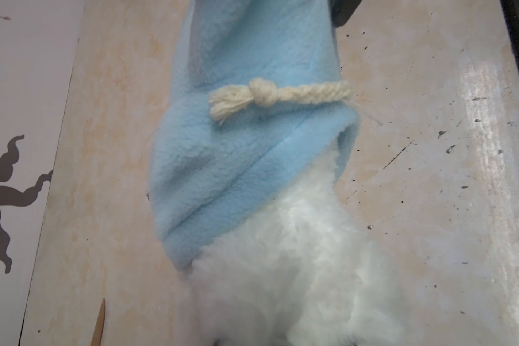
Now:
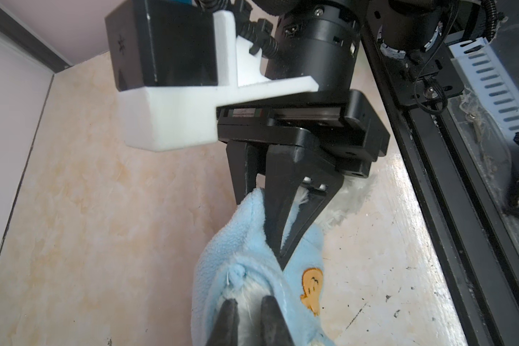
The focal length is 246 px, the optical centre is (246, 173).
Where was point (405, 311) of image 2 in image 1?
[462, 146]
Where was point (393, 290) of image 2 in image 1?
[450, 125]
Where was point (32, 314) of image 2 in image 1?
[87, 177]
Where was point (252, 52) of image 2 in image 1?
out of view
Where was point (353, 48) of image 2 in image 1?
moved
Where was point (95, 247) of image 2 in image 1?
[134, 118]
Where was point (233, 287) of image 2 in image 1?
moved
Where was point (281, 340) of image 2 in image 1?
on the gripper
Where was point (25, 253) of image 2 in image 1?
[79, 130]
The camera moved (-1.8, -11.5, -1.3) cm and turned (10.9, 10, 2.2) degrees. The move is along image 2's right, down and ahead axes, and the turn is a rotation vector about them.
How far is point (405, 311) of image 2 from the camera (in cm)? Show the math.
Same point in image 1: (462, 146)
Lens distortion: small, but non-square pixels can throw off triangulation
Depth by eye ≈ 24.5 cm
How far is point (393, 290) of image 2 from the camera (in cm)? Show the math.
Same point in image 1: (450, 125)
Lens distortion: small, but non-square pixels can throw off triangulation
Depth by eye ≈ 25.4 cm
